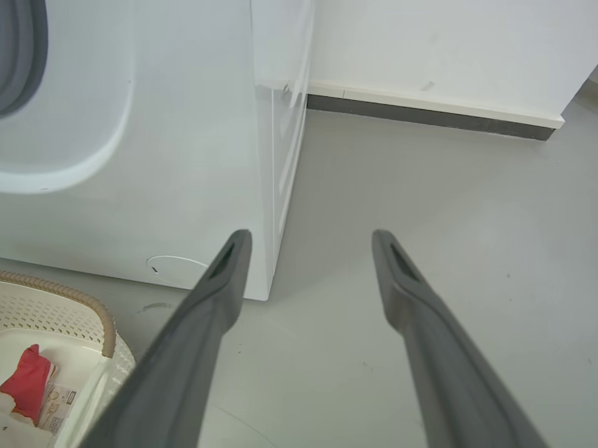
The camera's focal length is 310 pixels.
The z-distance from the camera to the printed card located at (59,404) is 40.0 centimeters.
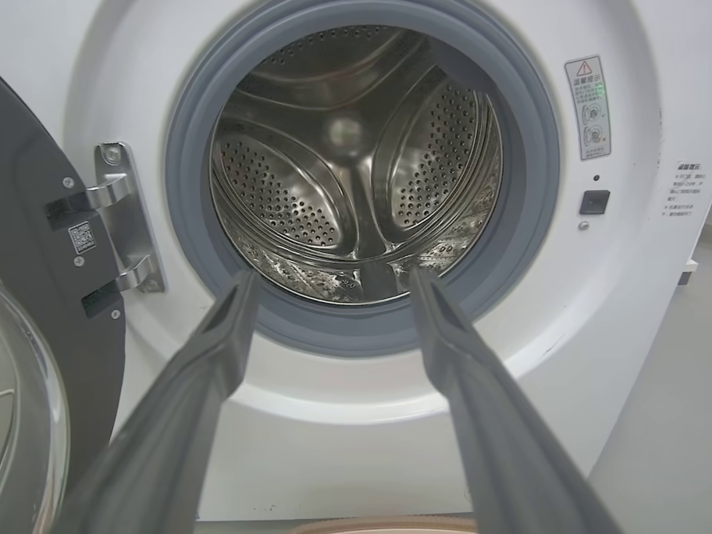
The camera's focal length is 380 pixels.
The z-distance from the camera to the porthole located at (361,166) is 70.1 centimeters.
